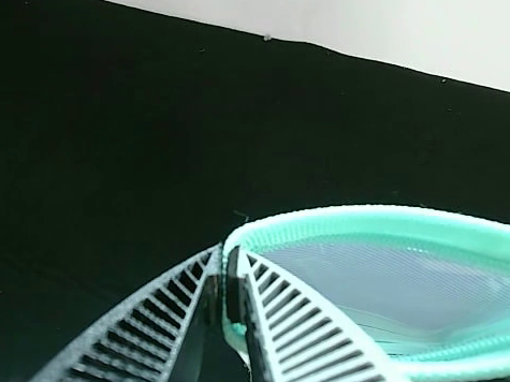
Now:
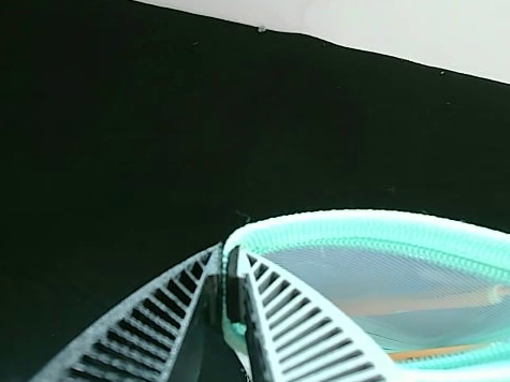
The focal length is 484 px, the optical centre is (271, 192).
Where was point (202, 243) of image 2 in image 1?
hidden
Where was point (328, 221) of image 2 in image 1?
moved
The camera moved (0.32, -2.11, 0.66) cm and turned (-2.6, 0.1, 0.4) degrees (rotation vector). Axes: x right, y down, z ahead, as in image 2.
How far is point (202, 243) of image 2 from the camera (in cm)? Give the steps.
In image 1: hidden, so can't triangulate
Depth ≈ 42.7 cm
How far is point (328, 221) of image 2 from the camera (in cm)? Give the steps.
In image 1: it moved, so can't triangulate
Depth ≈ 15.5 cm
